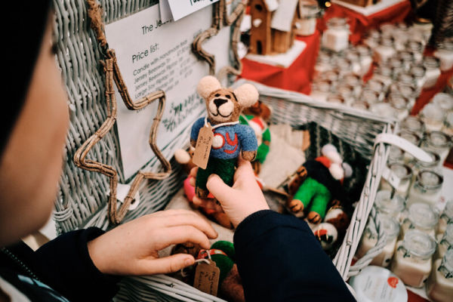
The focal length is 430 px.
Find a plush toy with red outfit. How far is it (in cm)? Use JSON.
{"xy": [319, 184], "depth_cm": 66.8}
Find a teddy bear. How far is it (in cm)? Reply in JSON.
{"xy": [223, 130], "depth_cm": 53.6}
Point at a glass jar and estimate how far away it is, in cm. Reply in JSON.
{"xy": [414, 258], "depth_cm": 63.2}
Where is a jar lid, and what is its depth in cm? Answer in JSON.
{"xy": [389, 202], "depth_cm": 69.6}
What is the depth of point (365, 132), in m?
0.775
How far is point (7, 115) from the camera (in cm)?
28.7
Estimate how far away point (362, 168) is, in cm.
72.3
